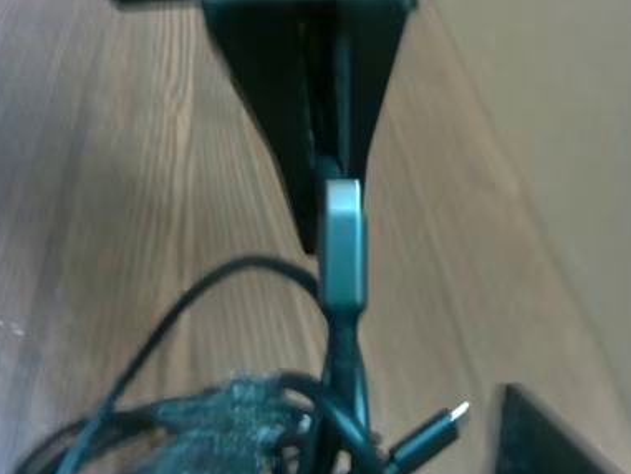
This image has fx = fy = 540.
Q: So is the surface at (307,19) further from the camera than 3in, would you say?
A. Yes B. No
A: A. Yes
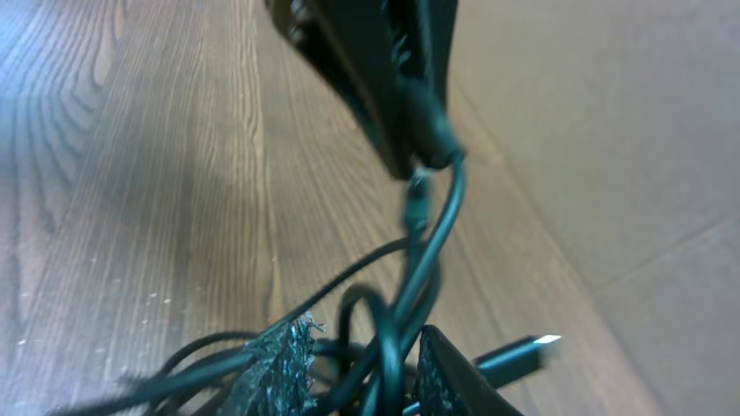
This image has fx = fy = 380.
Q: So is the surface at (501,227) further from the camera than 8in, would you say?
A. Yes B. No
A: A. Yes
